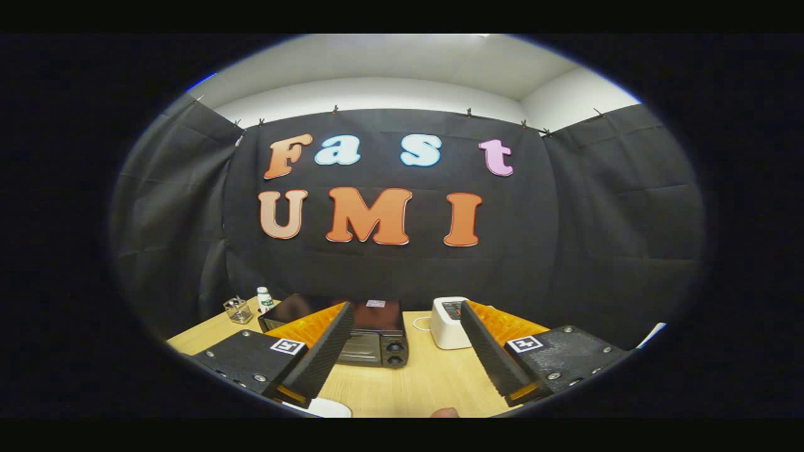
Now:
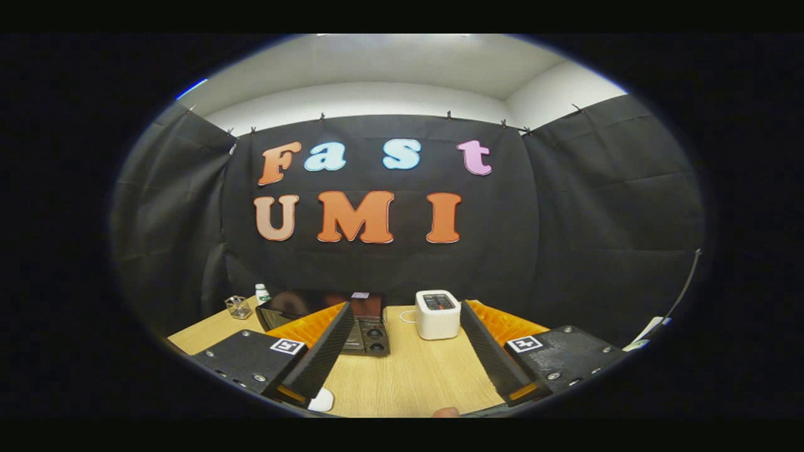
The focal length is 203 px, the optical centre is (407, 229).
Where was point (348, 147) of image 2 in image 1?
[363, 141]
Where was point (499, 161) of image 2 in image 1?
[520, 162]
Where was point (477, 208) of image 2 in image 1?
[497, 211]
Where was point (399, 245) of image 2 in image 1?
[415, 248]
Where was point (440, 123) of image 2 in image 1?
[460, 120]
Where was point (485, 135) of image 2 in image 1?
[506, 134]
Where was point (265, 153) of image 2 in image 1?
[273, 145]
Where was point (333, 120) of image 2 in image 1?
[347, 112]
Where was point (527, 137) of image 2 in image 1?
[547, 139]
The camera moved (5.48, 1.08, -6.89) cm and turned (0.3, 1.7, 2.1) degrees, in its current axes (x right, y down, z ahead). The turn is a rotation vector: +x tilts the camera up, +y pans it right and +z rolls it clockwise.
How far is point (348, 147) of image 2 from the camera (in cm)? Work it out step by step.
Same point in image 1: (363, 141)
Lens distortion: too large to triangulate
Depth ~ 103.1 cm
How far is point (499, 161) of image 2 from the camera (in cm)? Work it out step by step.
Same point in image 1: (520, 162)
Lens distortion: too large to triangulate
Depth ~ 110.3 cm
